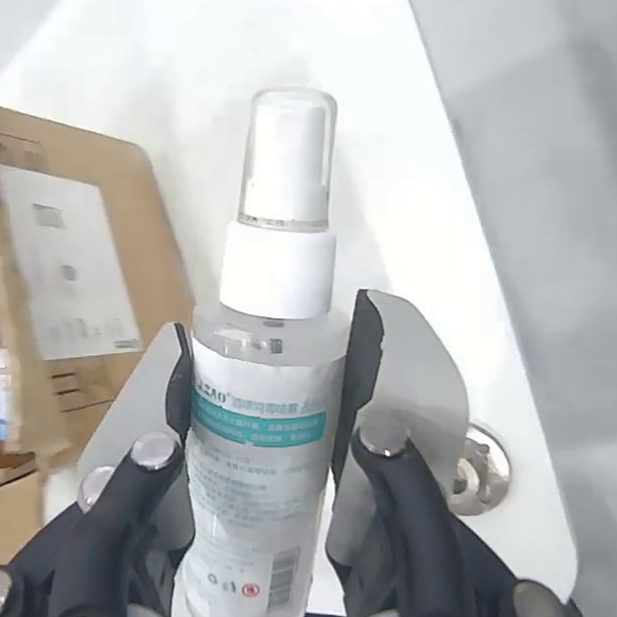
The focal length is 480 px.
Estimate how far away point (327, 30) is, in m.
0.31
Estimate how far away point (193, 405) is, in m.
0.11
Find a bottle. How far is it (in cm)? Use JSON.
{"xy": [271, 347], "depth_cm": 10.5}
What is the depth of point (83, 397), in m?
0.27
